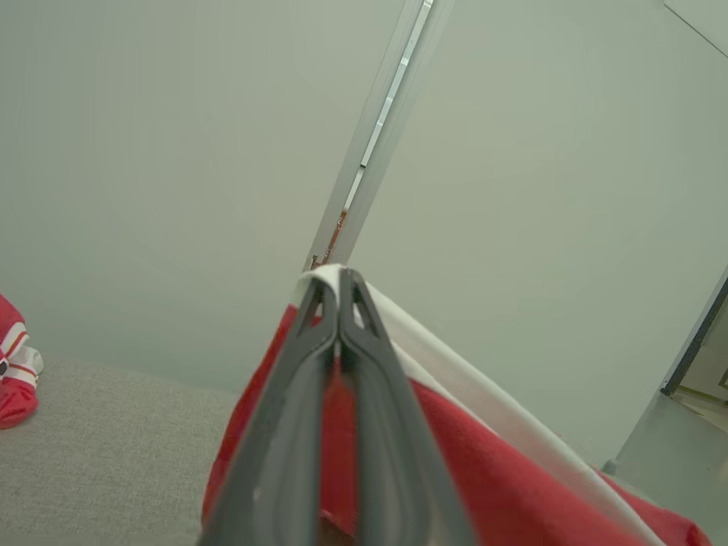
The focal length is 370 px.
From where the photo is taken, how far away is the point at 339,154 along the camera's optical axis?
26.27 inches

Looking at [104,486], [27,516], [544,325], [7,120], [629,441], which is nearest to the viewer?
[27,516]

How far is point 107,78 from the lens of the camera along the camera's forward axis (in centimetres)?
53.2

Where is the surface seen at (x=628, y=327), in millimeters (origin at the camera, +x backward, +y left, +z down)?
(-965, -649, 132)

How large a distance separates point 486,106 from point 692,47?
1.674 feet

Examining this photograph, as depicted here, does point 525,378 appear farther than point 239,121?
Yes

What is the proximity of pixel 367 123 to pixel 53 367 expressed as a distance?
0.590 m

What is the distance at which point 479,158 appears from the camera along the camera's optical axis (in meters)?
0.743

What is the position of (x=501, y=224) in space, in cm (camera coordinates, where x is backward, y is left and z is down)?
(-79.5, -28.5, -10.2)

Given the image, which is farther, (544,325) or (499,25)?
(544,325)

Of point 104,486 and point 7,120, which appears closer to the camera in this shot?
point 104,486

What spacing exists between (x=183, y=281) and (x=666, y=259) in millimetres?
1100

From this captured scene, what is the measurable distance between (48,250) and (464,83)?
809 mm

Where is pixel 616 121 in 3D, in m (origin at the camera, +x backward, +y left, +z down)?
(-0.803, -0.530, -0.319)

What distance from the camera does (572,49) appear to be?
735mm

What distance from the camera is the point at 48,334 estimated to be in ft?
2.007

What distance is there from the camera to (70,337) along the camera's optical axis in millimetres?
623

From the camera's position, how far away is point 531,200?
0.800 m

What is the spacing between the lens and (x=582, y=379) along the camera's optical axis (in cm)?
97.2

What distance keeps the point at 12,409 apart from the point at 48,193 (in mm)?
457

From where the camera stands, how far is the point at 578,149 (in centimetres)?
79.7

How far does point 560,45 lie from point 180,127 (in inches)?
28.73

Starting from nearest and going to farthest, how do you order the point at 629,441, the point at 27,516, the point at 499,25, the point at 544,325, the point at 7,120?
the point at 27,516
the point at 7,120
the point at 499,25
the point at 544,325
the point at 629,441
